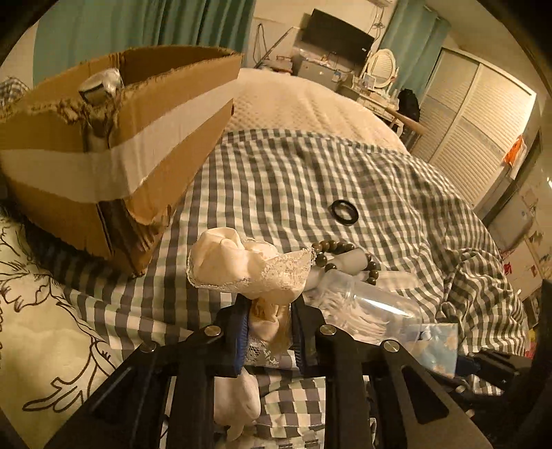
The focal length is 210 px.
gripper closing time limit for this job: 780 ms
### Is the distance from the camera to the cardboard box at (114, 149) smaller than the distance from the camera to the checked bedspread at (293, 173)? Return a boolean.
true

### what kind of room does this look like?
it looks like a bedroom, with a bed in front of the camera.

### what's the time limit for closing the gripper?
the gripper closing time limit is 780 ms.

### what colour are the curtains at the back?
they're a muted green-teal colour.

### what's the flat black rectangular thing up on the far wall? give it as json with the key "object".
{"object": "tv"}

